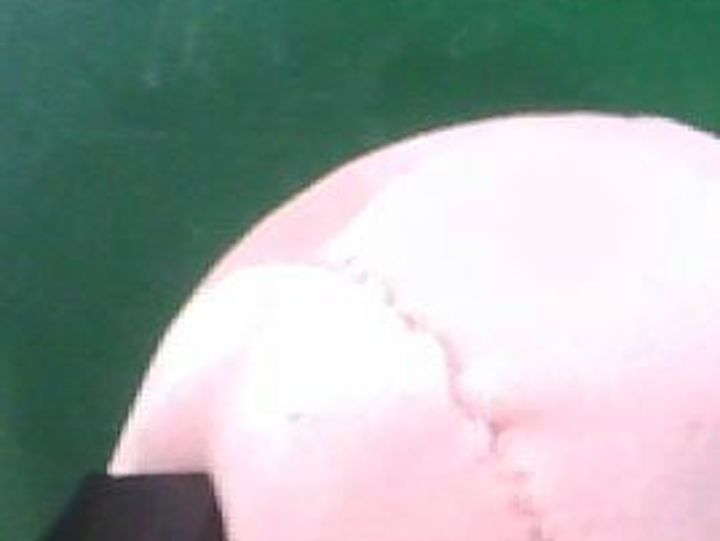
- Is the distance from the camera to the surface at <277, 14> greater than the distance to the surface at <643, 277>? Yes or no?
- Yes
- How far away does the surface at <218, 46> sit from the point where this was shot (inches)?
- ~5.8 in
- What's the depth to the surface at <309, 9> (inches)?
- ~5.7 in
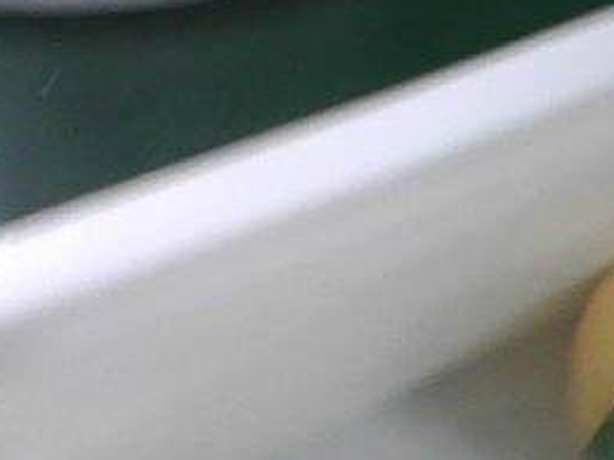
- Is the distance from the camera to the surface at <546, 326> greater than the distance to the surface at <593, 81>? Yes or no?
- Yes
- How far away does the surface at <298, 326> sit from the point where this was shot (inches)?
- ~10.9 in
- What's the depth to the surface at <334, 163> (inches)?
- ~8.7 in
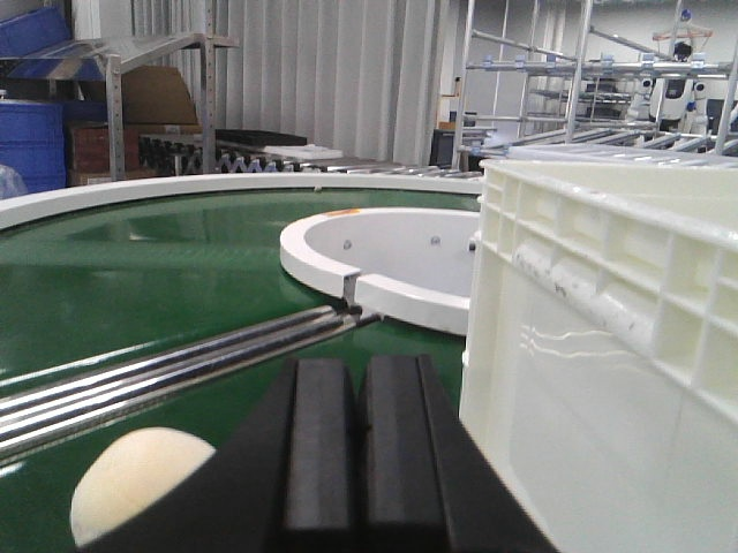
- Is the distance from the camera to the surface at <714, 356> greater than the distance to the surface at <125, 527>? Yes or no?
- Yes
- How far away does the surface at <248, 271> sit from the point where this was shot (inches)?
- ~33.3 in
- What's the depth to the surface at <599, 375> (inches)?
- ~10.0 in
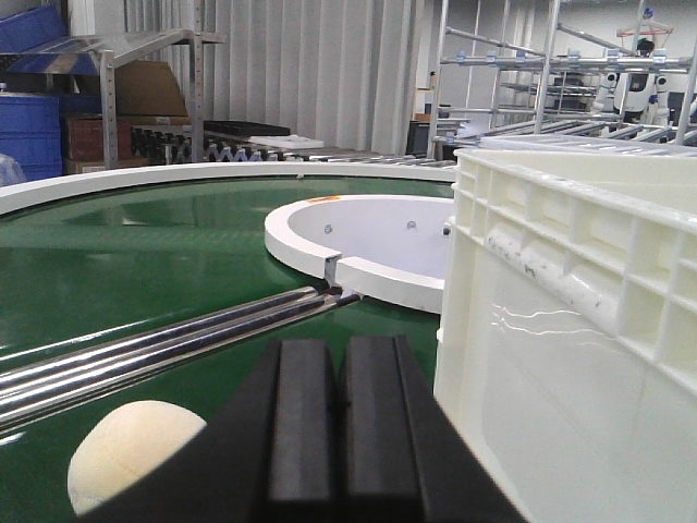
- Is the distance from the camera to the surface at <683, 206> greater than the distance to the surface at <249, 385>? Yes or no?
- Yes
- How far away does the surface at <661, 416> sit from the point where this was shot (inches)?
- ~7.8 in
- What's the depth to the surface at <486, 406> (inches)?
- ~13.7 in
